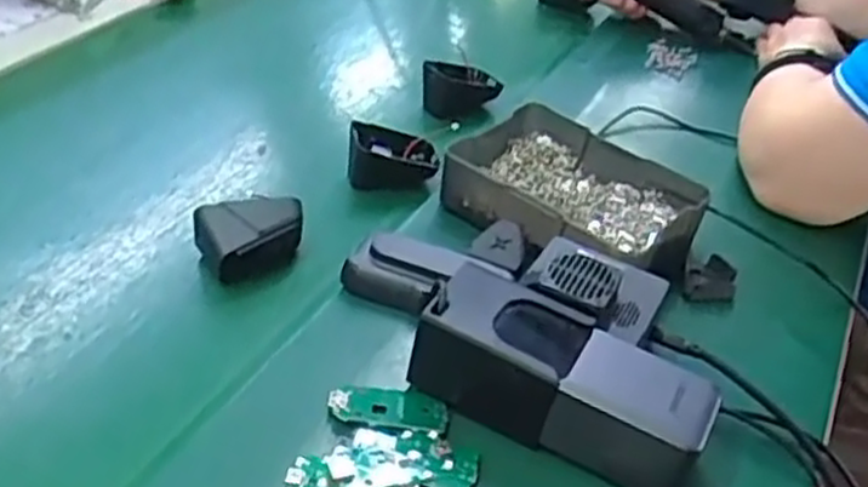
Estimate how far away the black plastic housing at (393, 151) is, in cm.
68.4
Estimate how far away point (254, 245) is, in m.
0.557
